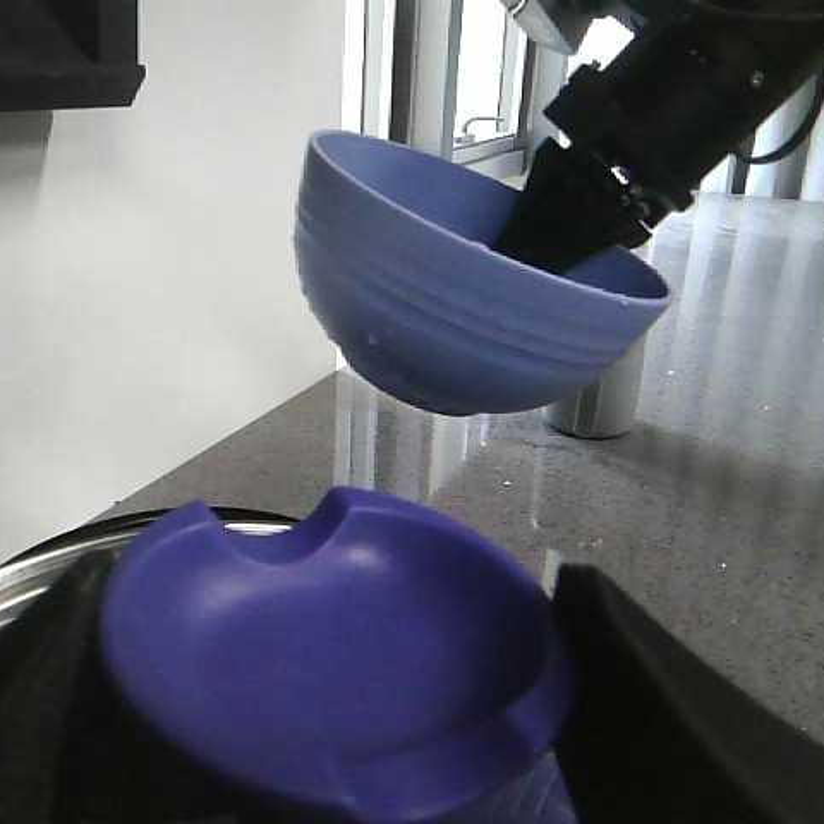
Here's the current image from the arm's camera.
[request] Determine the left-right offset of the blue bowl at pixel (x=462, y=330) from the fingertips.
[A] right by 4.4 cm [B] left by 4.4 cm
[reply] A
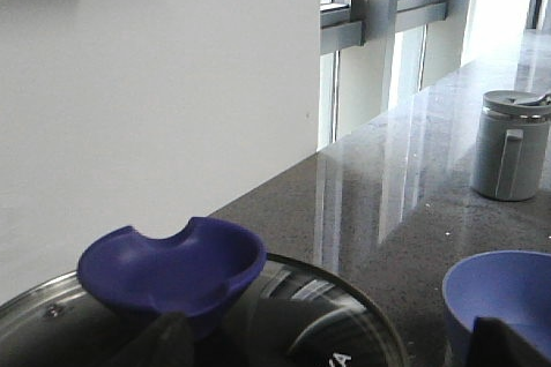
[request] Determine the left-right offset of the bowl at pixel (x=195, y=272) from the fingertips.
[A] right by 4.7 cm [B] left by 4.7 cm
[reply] B
